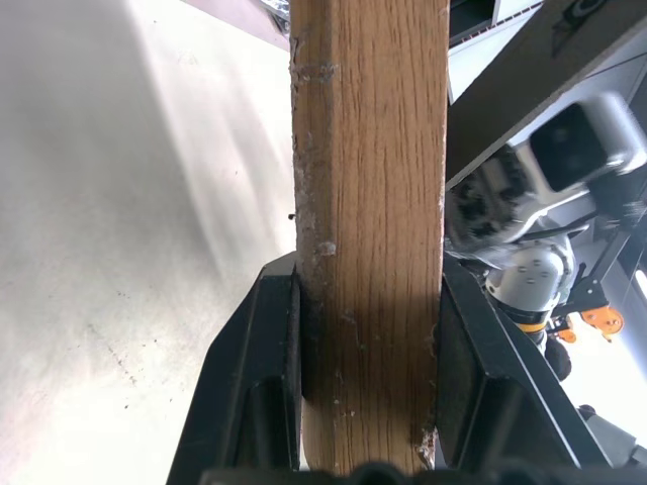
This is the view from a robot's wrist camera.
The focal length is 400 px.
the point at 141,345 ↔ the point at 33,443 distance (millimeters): 56
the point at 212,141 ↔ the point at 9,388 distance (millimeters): 205
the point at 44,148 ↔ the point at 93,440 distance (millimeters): 124
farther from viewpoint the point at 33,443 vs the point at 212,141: point at 212,141
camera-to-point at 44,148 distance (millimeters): 171
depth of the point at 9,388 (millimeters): 132
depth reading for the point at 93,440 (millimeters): 151
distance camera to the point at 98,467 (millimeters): 150
